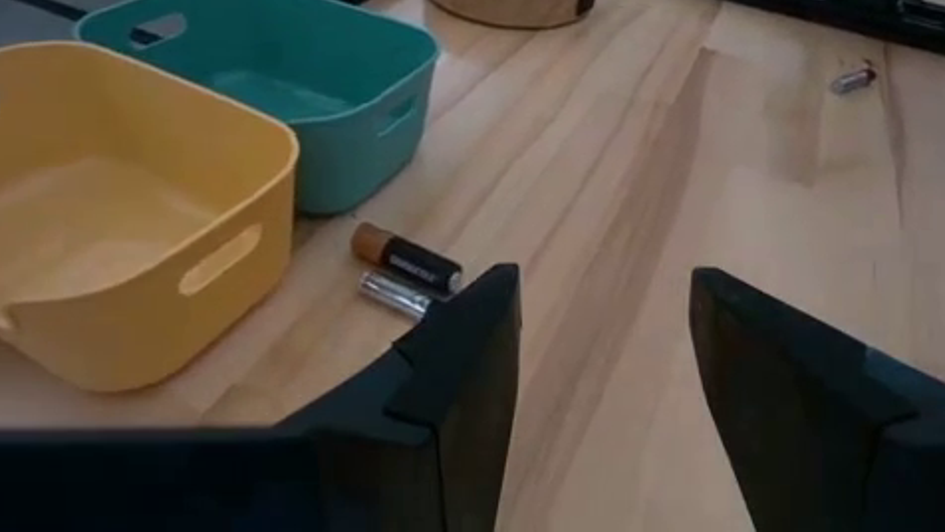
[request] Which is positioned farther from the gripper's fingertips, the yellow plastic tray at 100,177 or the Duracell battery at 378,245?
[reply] The yellow plastic tray
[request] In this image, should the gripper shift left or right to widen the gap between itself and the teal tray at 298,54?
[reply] Right
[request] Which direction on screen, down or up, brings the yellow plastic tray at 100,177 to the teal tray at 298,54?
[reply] Up
